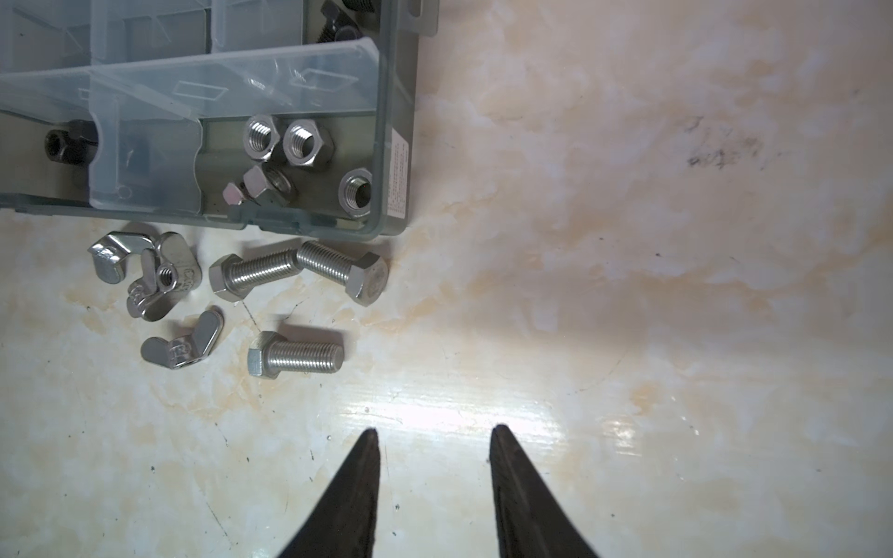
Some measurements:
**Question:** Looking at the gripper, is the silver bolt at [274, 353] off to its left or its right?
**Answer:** Left

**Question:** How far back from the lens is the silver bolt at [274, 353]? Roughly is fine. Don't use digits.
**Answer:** Eighteen centimetres

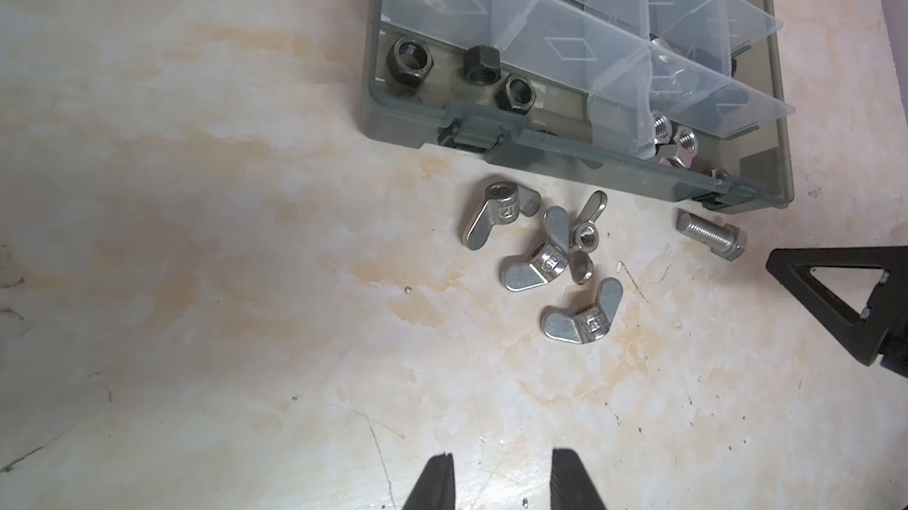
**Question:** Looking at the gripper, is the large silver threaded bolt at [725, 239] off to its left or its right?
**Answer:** Right

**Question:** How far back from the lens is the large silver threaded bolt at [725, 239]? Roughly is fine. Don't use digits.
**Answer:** Thirty centimetres

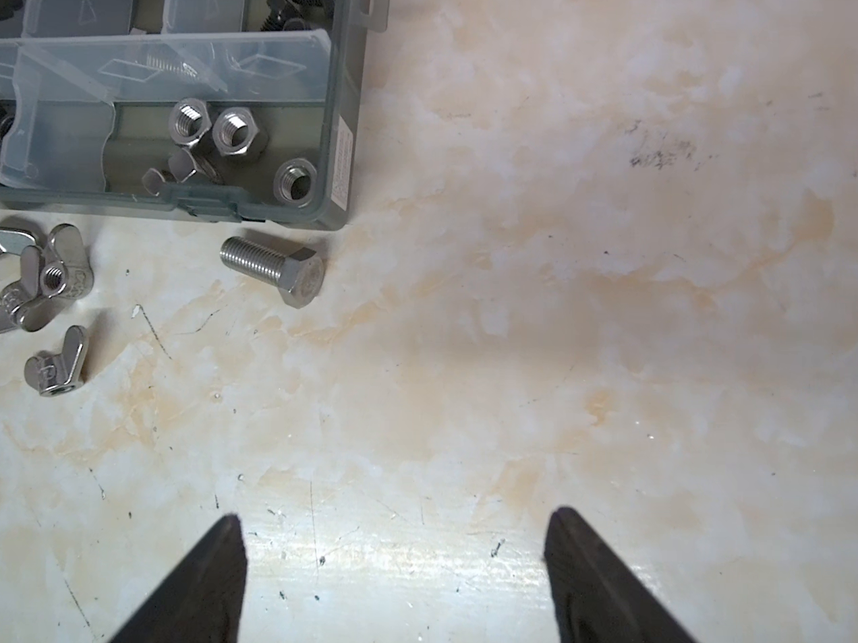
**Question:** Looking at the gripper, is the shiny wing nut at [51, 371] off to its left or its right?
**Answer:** Left

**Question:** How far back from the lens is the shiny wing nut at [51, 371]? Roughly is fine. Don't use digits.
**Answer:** Twenty-four centimetres

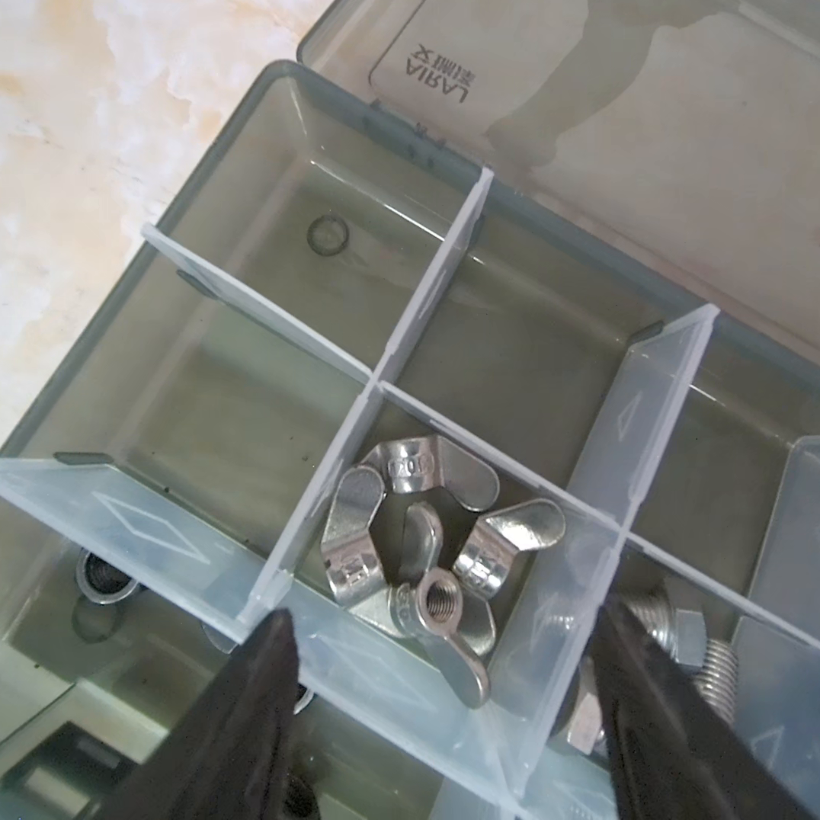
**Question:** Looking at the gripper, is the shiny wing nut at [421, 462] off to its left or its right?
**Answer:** Left

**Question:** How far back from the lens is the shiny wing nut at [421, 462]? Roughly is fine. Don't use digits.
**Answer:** Eighteen centimetres

